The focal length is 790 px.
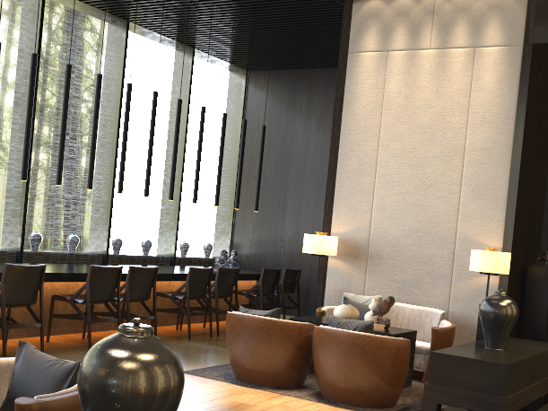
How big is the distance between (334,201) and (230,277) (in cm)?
167

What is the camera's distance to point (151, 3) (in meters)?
9.77

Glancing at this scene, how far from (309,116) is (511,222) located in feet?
17.4

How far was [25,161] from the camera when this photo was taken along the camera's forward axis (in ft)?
25.7

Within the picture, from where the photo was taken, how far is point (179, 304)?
9.01 m

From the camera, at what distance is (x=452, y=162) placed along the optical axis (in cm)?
835

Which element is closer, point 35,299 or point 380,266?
point 35,299

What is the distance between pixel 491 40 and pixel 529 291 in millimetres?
2606

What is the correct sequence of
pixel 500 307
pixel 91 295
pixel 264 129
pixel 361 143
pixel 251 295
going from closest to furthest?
pixel 500 307 → pixel 91 295 → pixel 361 143 → pixel 251 295 → pixel 264 129

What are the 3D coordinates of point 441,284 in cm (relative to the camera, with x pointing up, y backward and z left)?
(-82, -830, -175)

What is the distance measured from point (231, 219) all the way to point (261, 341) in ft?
22.5

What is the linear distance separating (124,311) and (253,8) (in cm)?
391

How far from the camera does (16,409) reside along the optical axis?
10.0 feet

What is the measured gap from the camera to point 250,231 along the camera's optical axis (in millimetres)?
13081

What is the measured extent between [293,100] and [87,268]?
5.29 meters

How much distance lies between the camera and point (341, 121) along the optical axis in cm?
904

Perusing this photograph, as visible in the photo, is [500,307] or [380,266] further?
[380,266]

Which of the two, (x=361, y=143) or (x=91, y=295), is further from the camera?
(x=361, y=143)

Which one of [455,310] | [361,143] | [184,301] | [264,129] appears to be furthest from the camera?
[264,129]

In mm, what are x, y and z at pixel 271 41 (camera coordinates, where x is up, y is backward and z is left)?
(2267, -11178, 41)

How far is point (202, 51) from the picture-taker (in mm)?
12176

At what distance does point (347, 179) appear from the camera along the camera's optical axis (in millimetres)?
8942

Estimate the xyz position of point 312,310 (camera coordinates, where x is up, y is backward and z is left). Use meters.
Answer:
(-1.15, -8.68, -0.42)
